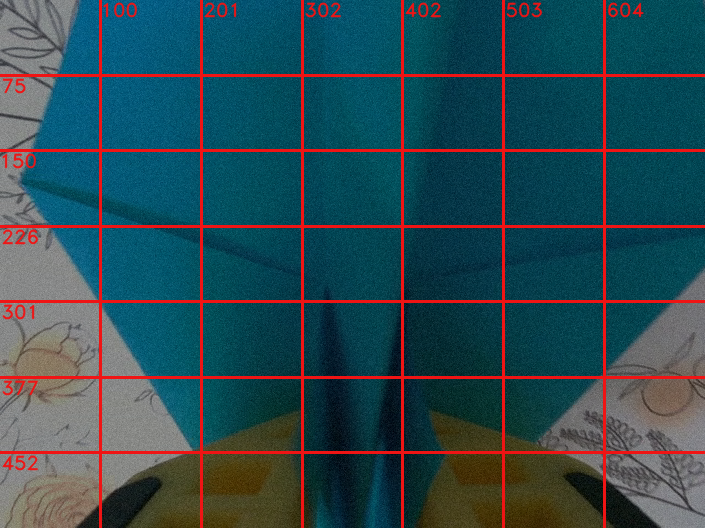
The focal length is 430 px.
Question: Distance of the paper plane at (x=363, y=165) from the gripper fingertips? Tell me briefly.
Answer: I estimate 2.2 inches.

